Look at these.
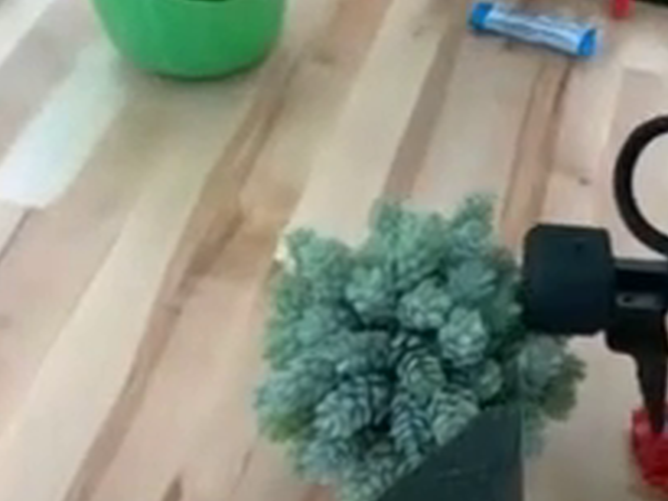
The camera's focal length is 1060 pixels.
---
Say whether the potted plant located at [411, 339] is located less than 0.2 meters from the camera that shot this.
No.
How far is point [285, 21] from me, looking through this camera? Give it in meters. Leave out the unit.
0.740
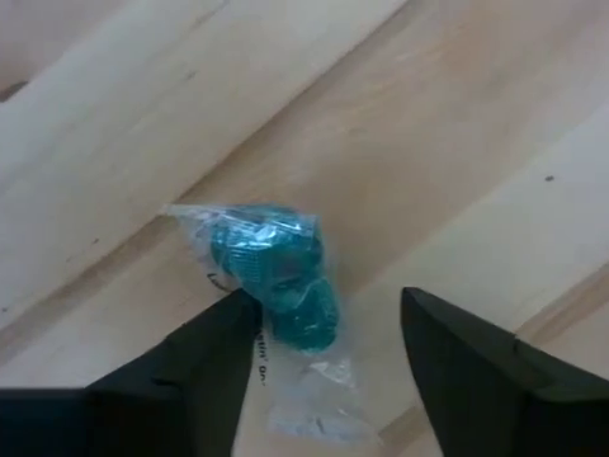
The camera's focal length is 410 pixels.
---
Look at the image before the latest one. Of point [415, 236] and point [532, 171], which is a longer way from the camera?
point [532, 171]
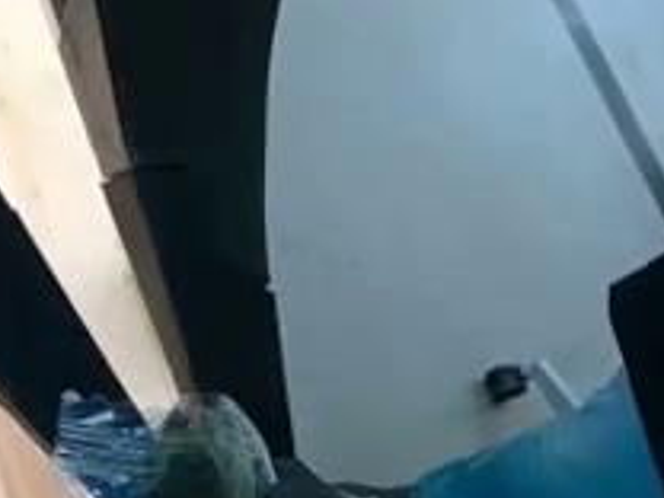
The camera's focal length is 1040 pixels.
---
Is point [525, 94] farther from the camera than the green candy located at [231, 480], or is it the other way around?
point [525, 94]
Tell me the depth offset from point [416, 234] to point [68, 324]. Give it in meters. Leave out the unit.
-1.750
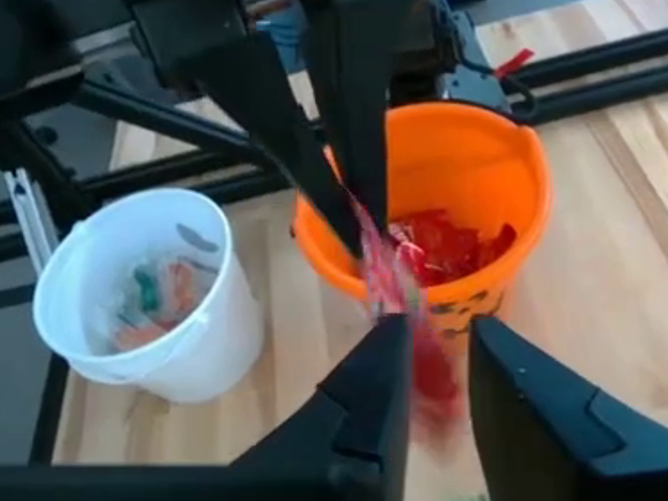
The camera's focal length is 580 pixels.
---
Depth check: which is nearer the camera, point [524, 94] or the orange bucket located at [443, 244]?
orange bucket located at [443, 244]
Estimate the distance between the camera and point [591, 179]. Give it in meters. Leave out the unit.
0.508
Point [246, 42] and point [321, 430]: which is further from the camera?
point [246, 42]
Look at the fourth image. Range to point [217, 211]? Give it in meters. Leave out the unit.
0.439
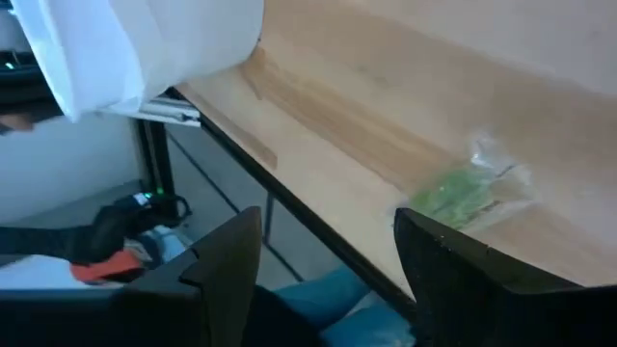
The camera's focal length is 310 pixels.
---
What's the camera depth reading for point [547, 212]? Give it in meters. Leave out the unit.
0.122
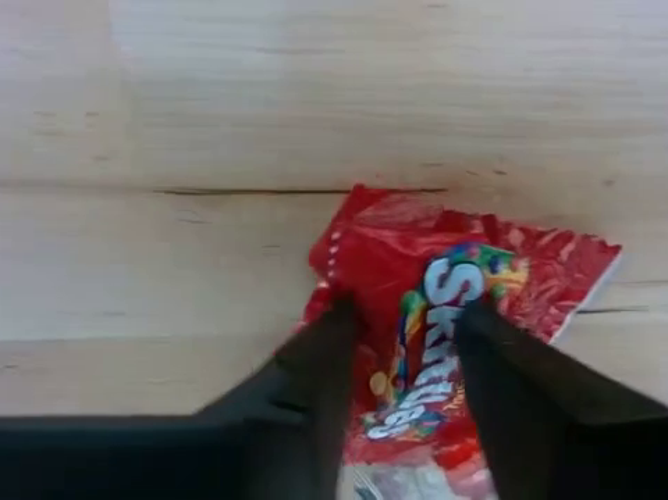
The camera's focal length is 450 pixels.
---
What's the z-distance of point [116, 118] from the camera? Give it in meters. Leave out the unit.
0.086
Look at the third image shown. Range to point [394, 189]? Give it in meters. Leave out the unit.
1.882
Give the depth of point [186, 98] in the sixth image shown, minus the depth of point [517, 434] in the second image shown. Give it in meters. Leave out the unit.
0.023
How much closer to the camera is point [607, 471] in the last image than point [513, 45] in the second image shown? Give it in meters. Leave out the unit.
0.048
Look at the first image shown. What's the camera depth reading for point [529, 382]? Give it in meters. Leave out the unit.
0.440
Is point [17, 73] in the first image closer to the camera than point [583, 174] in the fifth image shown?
No.
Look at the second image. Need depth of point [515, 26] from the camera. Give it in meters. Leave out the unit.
0.094
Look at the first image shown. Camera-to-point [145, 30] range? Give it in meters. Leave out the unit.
0.681
